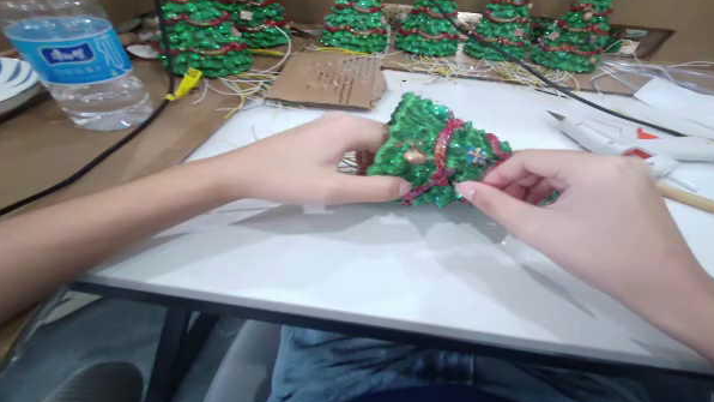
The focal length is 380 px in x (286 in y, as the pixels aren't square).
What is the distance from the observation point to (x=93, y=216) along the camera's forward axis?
0.663ft

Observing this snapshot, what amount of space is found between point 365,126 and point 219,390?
0.464 m

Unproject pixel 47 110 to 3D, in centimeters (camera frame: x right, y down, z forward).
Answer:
(-29.2, -11.5, 37.1)

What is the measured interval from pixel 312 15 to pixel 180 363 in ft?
3.017

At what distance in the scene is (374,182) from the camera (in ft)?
0.676

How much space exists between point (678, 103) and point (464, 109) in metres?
0.270

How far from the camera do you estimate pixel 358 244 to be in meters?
0.254

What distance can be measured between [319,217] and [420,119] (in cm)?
11.4

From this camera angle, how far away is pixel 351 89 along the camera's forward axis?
0.407 meters

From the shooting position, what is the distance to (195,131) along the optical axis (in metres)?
0.341

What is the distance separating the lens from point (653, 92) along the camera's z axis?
435 mm

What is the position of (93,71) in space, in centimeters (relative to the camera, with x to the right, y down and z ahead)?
(-19.3, -12.7, 27.9)

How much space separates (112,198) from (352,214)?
0.141 metres

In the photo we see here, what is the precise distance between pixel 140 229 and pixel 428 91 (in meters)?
0.362

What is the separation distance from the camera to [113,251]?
0.699ft

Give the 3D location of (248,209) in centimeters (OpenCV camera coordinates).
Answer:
(-7.6, 0.7, 28.0)

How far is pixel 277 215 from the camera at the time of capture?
274 mm

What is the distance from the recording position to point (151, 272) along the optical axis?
23.8 cm
